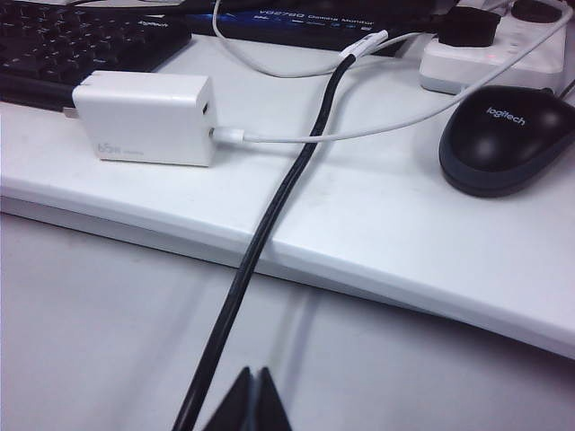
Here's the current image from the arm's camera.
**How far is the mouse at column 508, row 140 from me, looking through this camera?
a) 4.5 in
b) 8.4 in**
b

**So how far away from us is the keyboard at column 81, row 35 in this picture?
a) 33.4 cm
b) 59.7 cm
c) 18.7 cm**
a

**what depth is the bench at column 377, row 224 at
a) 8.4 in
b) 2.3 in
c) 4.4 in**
a

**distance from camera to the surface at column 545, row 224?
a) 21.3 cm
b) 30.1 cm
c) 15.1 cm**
a

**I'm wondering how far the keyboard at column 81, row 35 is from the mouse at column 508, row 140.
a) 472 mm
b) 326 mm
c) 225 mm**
b

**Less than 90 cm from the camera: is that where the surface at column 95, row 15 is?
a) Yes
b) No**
a

